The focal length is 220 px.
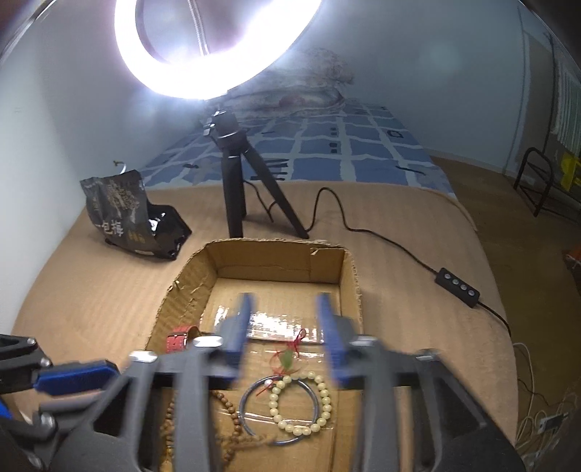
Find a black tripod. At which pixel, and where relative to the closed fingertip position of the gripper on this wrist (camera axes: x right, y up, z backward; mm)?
(236, 189), offset (-55, 93, -105)

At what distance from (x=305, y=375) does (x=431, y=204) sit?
36.2 cm

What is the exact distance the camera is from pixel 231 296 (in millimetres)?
252

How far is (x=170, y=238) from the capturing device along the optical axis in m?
0.30

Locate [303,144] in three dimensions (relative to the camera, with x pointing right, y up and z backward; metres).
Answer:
(0.053, 0.290, -0.622)

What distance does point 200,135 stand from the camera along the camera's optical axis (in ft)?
2.77

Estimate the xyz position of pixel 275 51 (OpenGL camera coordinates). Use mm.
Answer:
(-8, 144, -124)

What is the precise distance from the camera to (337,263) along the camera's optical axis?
23.0 centimetres

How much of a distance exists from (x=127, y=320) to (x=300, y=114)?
945 mm

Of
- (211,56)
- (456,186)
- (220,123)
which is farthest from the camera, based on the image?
(456,186)

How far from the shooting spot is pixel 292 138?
0.67 meters

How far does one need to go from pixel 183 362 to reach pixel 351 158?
0.56 m

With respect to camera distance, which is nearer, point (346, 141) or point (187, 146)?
point (346, 141)

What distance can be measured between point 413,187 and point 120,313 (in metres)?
0.56

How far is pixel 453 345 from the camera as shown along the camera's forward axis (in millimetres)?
175

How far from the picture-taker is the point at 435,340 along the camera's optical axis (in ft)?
0.61

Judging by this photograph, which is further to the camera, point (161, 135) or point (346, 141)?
point (161, 135)

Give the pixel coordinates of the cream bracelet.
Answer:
(320, 403)

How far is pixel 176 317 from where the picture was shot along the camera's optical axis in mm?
196
